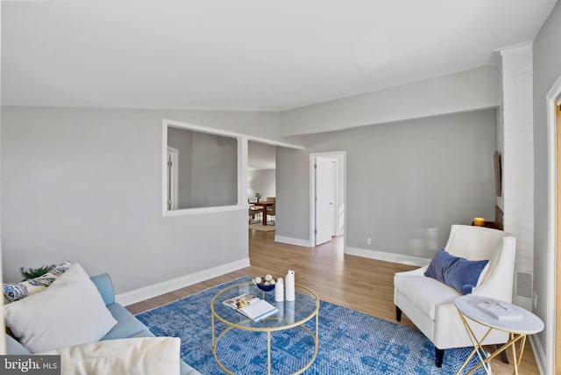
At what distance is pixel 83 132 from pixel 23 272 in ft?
4.52

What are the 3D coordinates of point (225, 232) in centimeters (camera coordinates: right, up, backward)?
(-83, -68, -426)

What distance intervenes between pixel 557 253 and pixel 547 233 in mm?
157

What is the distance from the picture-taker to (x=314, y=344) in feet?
7.81

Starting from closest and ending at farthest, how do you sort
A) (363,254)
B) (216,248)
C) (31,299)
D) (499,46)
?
(31,299), (499,46), (216,248), (363,254)

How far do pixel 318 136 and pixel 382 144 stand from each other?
1.37 metres

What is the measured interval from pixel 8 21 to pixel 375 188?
4880mm

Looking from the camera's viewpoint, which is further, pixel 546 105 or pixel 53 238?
pixel 53 238

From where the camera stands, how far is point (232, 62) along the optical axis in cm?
249

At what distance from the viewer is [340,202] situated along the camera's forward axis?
7.34 metres

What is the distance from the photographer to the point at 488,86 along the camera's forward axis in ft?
10.4

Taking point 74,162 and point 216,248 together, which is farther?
point 216,248

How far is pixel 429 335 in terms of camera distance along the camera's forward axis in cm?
219

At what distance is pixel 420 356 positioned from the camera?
222 cm

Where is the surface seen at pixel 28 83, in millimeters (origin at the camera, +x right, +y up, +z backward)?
(-1877, 771, -2084)

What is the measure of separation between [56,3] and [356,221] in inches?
194

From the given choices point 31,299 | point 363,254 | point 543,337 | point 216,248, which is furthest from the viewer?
point 363,254

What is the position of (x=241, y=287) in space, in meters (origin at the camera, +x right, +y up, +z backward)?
(-0.37, -0.94, -2.62)

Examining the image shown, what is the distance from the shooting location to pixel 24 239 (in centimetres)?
253

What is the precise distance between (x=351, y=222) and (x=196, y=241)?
2.93 m

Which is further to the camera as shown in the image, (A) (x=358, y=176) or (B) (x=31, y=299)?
(A) (x=358, y=176)

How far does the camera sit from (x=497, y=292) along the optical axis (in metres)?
2.17

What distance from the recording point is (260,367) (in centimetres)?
209
